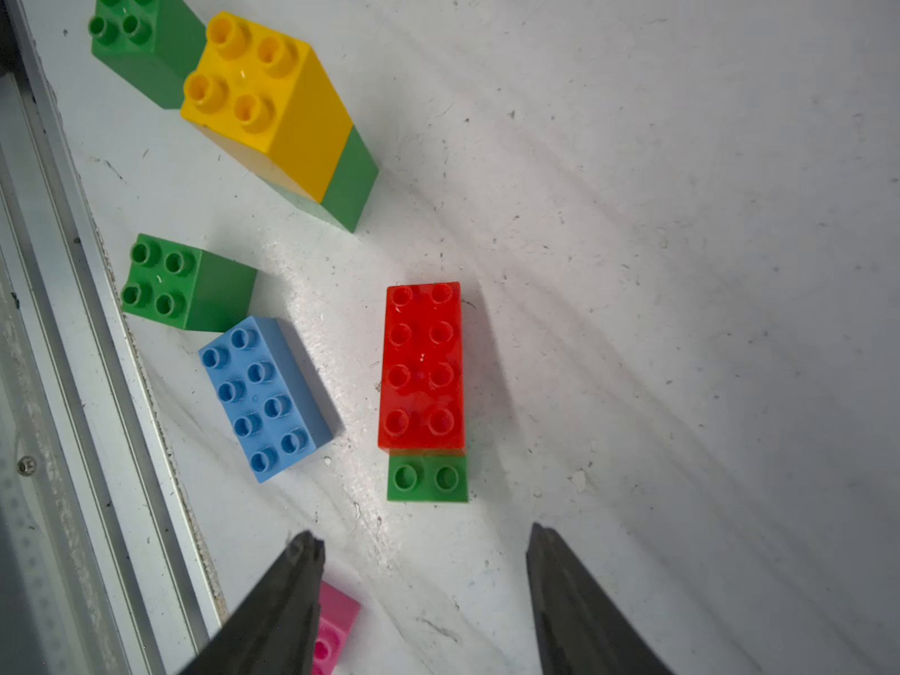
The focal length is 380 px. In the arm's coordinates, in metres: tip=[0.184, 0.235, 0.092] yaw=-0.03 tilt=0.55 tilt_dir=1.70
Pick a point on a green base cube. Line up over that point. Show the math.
Green base cube: at (432, 476)
Spot straight below the gripper: (438, 491)
Offset right in the picture ≈ -0.002 m
Offset up in the picture ≈ 0.005 m
Picture right, in the arm's axes = (cos(yaw), sin(yaw)) = (cos(-0.03), sin(-0.03)) = (1.000, -0.030)
Picture up, in the arm's axes = (-sin(yaw), cos(yaw)) = (0.030, 1.000)
Move = offset right × picture right + offset up × picture up = -0.002 × (1.000, -0.030) + 0.005 × (0.030, 1.000) = (-0.002, 0.005) m
Goal = tip + move = (0.184, 0.235) + (-0.002, 0.005) = (0.182, 0.240) m
Length of the move = √((-0.002)² + 0.005²) = 0.005 m
Lined up before moving (within 0.02 m)? 0.005 < 0.02, so yes
